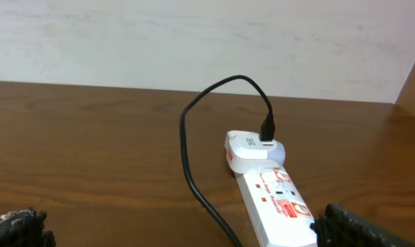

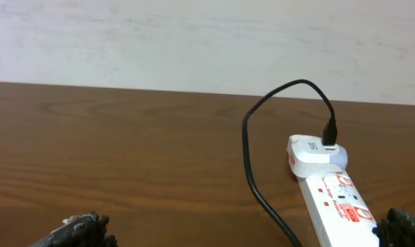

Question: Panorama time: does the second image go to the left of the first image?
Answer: Yes.

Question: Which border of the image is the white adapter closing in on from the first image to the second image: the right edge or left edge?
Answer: Right edge.

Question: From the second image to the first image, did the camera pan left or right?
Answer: Right.

